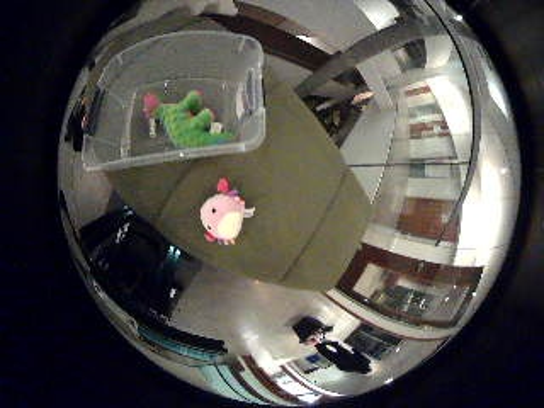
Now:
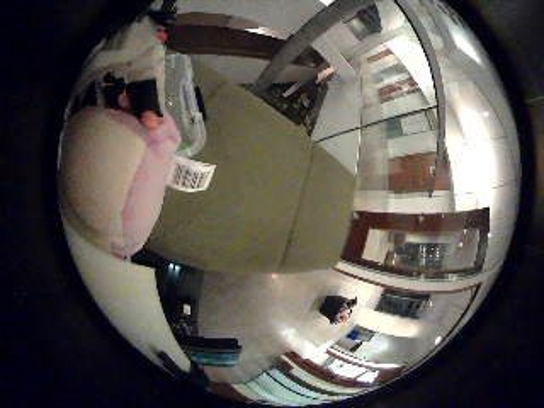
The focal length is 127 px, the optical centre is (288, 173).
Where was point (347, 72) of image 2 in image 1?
[384, 100]
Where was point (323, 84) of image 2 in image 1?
[358, 107]
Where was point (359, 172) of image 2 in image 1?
[375, 205]
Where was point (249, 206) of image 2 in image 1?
[273, 213]
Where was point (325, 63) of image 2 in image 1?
[365, 87]
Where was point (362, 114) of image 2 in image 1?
[390, 147]
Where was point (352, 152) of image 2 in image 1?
[372, 181]
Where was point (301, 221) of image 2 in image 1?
[315, 240]
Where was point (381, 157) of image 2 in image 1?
[398, 194]
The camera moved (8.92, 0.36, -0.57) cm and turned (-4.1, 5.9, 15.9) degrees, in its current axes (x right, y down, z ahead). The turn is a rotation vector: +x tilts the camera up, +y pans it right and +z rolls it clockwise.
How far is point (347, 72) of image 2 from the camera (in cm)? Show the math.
In image 1: (384, 100)
Lens distortion: too large to triangulate
Estimated depth ≈ 360.9 cm
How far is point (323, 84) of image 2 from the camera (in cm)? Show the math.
In image 1: (358, 107)
Lens distortion: too large to triangulate
Estimated depth ≈ 484.0 cm
